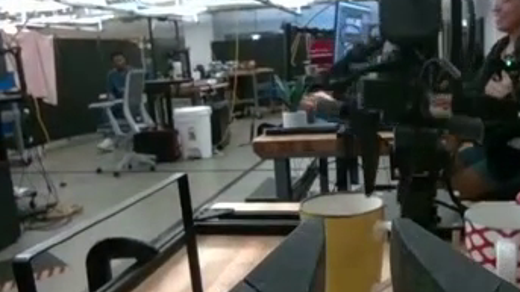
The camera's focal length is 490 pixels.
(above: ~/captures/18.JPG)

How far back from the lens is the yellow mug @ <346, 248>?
0.495 m
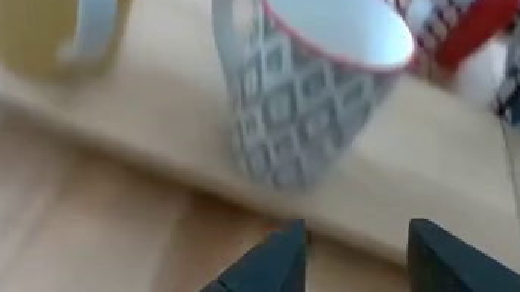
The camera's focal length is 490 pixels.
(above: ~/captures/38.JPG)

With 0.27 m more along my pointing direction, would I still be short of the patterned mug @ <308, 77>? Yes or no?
no
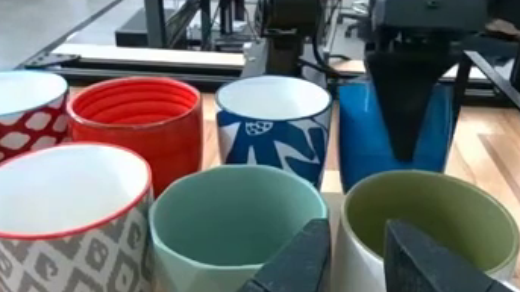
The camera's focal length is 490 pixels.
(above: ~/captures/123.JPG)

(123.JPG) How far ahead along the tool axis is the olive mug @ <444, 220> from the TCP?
0.179 m
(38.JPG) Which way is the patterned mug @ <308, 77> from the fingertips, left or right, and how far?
left by 0.015 m
